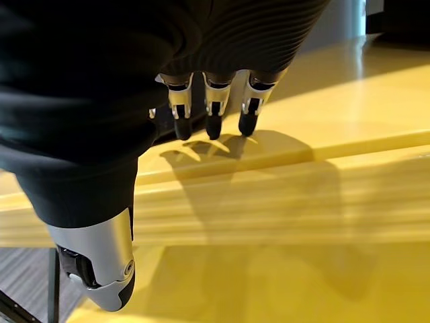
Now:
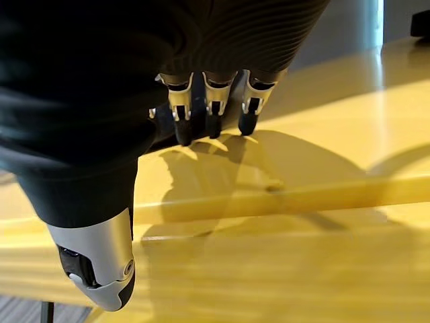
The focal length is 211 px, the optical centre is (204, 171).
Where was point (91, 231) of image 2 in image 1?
on the gripper
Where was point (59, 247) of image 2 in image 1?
on the gripper
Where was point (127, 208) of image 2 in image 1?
on the gripper
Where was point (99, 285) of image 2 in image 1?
on the gripper
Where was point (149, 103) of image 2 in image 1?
on the gripper
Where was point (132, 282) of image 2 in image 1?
on the gripper
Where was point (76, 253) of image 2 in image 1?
on the gripper
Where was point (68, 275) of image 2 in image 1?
on the gripper
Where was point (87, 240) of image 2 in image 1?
on the gripper
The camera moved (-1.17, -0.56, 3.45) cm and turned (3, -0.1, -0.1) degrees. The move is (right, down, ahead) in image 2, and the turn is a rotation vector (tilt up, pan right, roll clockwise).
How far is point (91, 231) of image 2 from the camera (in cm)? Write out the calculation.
Same point in image 1: it moves with the camera, so can't triangulate
Estimated depth ≈ 7.0 cm
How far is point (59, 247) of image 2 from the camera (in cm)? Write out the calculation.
Same point in image 1: it moves with the camera, so can't triangulate
Estimated depth ≈ 7.5 cm
